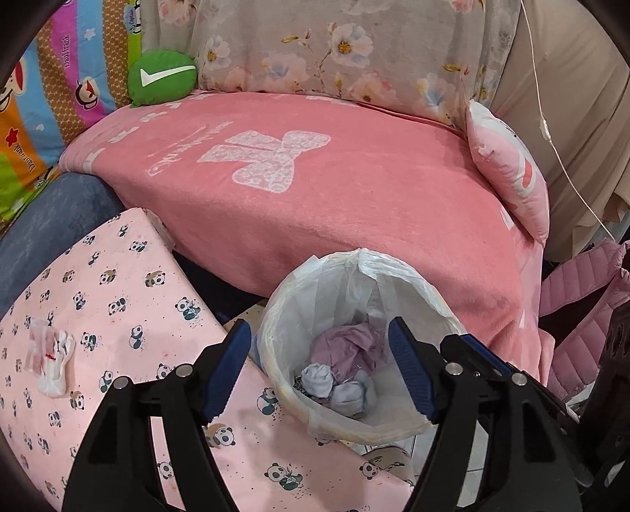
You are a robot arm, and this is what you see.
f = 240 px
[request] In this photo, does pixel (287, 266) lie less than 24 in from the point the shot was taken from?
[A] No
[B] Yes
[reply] [B] Yes
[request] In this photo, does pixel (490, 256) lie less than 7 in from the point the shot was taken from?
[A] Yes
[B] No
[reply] [B] No
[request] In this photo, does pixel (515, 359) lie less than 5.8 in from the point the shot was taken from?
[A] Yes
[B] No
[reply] [B] No
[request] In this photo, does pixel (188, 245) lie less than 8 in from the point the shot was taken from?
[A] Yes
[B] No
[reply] [B] No
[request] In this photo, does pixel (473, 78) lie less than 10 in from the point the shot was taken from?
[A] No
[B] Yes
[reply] [A] No
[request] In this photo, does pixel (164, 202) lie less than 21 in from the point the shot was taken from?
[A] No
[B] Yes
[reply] [B] Yes
